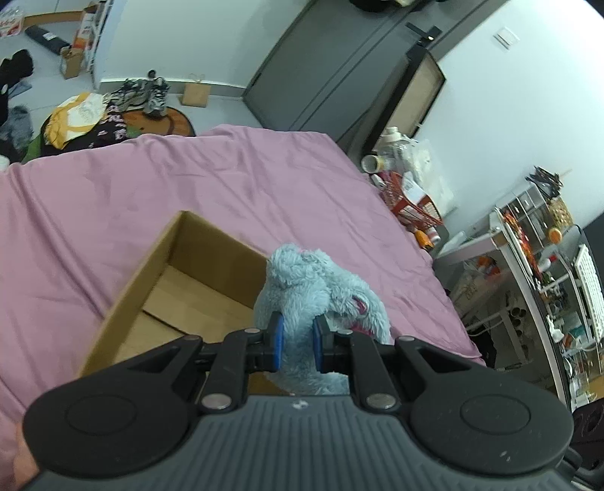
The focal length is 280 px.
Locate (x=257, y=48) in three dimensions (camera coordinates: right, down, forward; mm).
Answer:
(-223, -1104, 1218)

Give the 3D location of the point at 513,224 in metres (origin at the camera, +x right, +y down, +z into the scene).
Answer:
(0.695, -0.090, 0.710)

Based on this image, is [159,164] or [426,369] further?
[159,164]

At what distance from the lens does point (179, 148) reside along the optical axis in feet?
1.27

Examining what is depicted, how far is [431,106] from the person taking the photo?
0.94 metres

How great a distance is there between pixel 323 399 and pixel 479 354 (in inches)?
30.11

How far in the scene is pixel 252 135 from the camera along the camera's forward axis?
1.730 feet

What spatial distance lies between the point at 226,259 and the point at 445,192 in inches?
38.47

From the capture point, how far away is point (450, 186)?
1.00 m

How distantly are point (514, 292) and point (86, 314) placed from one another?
123.9cm

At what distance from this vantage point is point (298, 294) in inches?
5.69

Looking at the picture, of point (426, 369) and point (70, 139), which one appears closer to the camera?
point (426, 369)

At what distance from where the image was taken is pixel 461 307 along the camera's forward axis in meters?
0.92

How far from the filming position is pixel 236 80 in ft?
4.51

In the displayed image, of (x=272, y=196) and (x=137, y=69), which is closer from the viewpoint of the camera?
(x=272, y=196)

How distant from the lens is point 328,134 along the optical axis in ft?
4.18

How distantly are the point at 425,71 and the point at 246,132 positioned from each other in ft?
2.22

